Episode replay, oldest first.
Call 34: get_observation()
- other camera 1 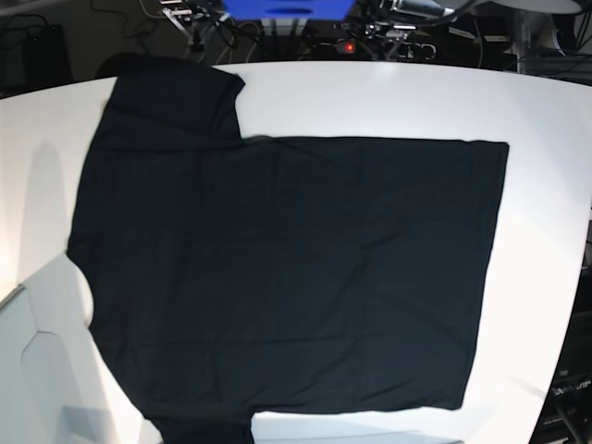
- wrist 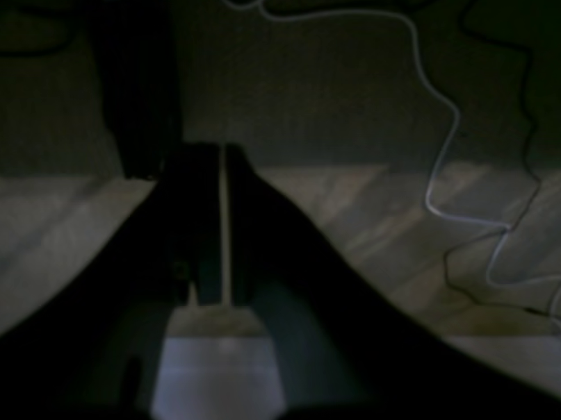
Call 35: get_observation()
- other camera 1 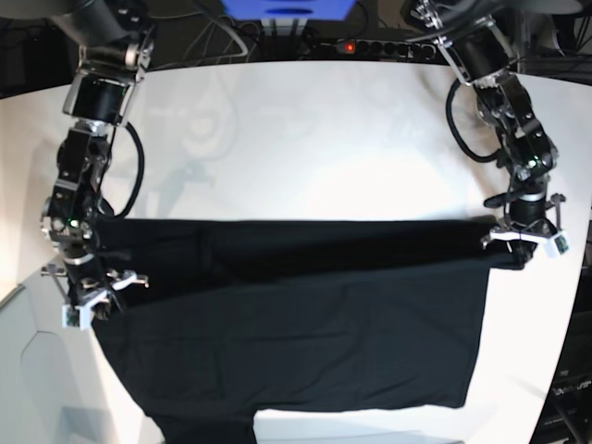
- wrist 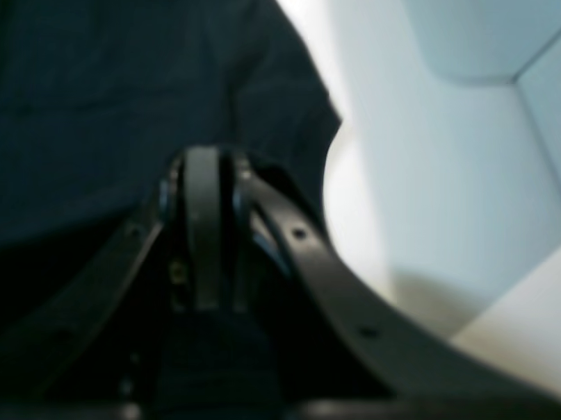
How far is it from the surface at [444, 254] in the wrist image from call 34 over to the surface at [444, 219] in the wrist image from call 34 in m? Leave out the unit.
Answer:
0.122
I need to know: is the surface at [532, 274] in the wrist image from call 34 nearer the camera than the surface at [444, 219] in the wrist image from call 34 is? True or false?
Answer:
False.
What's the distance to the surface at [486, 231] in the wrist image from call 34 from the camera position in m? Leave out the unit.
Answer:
0.944
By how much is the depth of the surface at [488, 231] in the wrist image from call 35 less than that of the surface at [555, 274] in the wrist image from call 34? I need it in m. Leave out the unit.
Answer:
0.832
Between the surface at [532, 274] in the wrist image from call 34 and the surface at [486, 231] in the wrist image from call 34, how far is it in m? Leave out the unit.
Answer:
0.253
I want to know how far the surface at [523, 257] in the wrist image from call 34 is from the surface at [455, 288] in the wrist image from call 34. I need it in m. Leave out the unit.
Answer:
0.171
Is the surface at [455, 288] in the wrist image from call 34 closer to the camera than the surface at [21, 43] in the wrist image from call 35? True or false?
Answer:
False.
